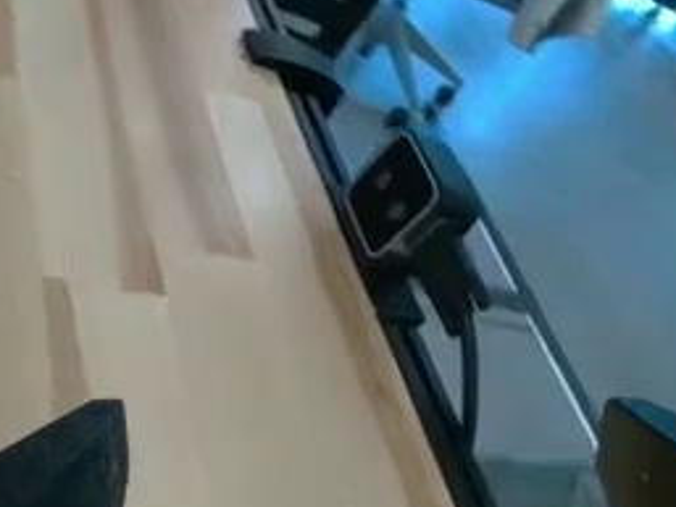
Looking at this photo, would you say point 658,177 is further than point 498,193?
Yes

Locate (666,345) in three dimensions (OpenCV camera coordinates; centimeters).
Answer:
(93.7, 26.6, 246.6)

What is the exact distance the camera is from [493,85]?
3147mm

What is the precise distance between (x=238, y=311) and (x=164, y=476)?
0.264 ft

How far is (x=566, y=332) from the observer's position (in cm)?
218.1

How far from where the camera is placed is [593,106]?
3.626 metres

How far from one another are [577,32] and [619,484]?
2.410m

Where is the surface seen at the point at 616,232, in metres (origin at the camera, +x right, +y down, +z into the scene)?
(0.908, -0.066, 2.834)

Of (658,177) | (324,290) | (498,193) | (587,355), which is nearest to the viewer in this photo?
(324,290)

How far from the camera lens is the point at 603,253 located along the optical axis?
2.659m

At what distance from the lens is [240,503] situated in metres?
0.249

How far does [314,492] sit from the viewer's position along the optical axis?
269 mm

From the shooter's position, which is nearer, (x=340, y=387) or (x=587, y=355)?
(x=340, y=387)

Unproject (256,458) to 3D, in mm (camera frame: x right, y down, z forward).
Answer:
(-26, 65, 265)

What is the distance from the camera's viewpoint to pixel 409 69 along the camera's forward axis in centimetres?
276.7

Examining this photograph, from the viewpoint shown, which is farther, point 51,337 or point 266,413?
point 266,413

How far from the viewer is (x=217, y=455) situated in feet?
0.842

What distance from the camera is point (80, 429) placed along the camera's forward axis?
9.2 centimetres

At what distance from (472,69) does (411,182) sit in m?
2.888

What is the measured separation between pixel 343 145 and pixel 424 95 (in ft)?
7.716

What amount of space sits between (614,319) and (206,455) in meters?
2.282

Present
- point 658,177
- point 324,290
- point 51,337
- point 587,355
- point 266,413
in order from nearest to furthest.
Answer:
1. point 51,337
2. point 266,413
3. point 324,290
4. point 587,355
5. point 658,177

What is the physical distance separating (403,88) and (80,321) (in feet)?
8.117
